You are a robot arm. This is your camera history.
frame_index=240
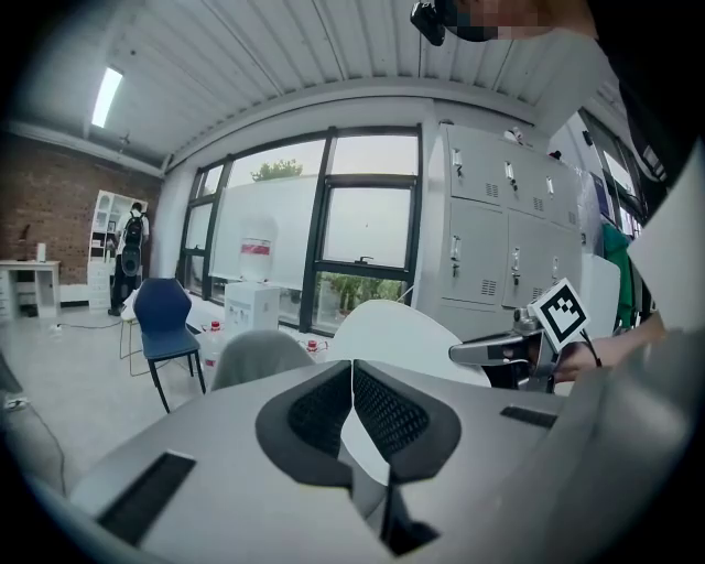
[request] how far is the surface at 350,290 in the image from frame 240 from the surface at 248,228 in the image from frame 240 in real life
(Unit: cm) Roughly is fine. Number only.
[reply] 102
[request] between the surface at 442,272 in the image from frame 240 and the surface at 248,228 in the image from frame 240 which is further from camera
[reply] surface at 248,228 in the image from frame 240
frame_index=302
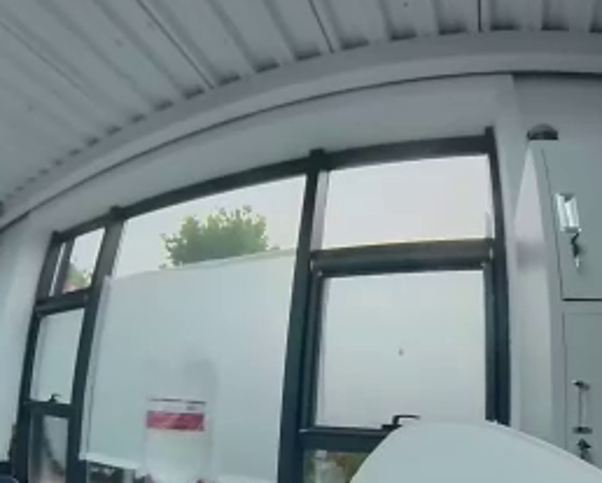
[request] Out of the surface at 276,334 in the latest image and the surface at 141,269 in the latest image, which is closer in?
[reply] surface at 276,334 in the latest image
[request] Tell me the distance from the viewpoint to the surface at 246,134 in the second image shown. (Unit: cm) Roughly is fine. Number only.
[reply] 215
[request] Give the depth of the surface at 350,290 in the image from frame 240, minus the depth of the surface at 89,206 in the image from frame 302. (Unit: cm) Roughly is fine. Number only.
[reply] -129
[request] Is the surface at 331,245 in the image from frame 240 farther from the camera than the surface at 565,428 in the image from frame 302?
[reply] yes
